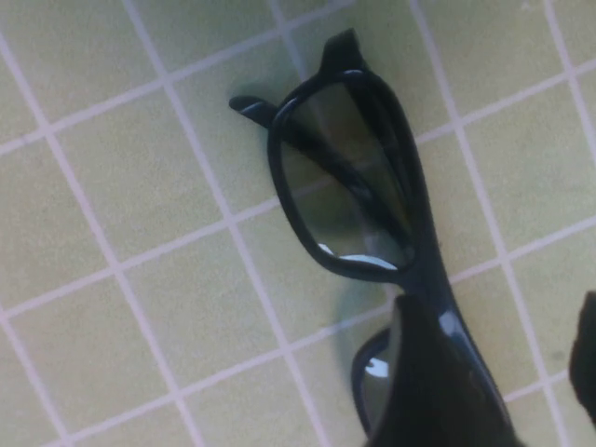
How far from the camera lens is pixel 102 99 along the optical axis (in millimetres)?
180

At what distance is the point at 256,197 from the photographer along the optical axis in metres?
0.187

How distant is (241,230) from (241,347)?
40 mm

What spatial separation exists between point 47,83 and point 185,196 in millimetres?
55

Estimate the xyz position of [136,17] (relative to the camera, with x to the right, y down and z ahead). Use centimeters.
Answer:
(-5.0, -6.8, 17.8)

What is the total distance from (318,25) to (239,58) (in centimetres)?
2.7

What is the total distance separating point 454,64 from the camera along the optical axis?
18.3cm

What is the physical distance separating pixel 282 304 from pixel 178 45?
3.57 inches

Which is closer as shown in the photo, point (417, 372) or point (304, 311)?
point (417, 372)

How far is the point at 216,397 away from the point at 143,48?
0.117 metres

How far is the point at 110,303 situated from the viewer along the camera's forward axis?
18.8cm

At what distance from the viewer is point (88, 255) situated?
18.5cm

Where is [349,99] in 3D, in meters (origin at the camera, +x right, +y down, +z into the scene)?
(0.017, -0.043, 0.178)

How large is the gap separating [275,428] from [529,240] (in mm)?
108

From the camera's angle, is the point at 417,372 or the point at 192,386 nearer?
the point at 417,372

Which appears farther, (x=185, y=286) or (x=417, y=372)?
(x=185, y=286)

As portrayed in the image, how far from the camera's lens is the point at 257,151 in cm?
18.5

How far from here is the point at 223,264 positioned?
18.9 centimetres

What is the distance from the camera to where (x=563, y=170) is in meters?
0.189

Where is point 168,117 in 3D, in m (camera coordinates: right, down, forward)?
(-0.041, -0.038, 0.182)

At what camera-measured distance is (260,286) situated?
190 millimetres
